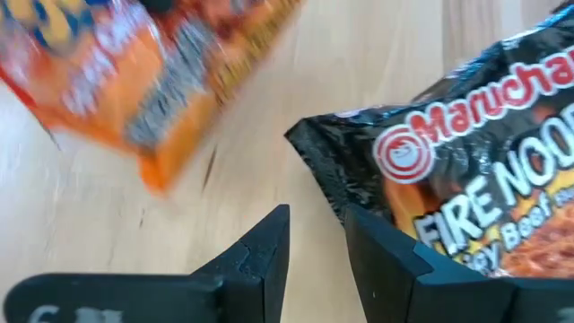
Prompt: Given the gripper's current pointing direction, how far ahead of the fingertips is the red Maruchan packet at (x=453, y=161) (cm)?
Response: 1.3 centimetres

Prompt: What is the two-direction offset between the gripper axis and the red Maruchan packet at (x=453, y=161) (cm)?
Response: right 5.6 centimetres, up 1.7 centimetres

